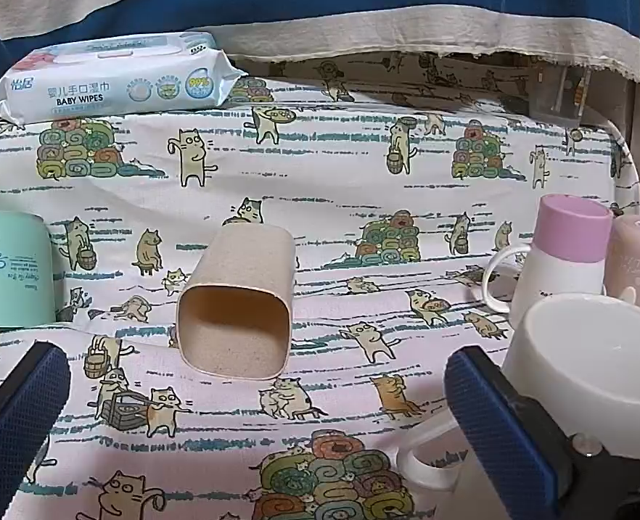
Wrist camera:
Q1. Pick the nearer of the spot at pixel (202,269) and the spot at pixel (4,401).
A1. the spot at pixel (4,401)

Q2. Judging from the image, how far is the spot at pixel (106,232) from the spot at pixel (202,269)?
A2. approx. 15.6 centimetres

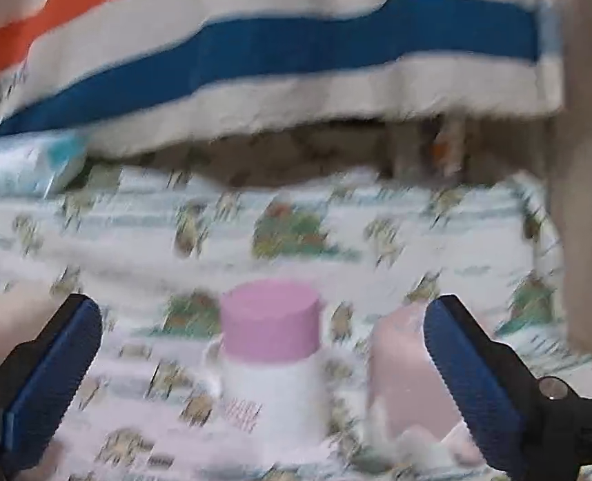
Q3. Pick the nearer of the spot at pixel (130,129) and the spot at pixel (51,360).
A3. the spot at pixel (51,360)

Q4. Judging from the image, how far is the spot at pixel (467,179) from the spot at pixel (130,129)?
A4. approx. 39.5 centimetres

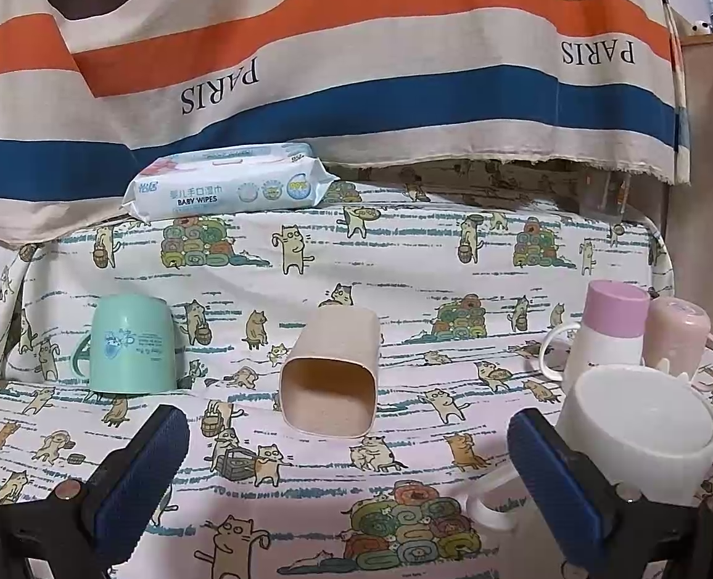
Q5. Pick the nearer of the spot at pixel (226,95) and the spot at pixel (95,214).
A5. the spot at pixel (95,214)

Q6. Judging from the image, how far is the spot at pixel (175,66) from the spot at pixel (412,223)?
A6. approx. 33.2 centimetres

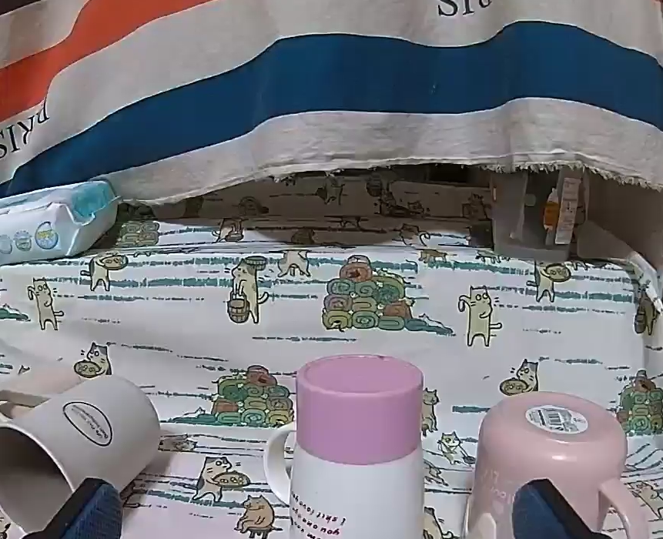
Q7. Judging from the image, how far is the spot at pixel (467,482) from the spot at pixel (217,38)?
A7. approx. 42.2 centimetres

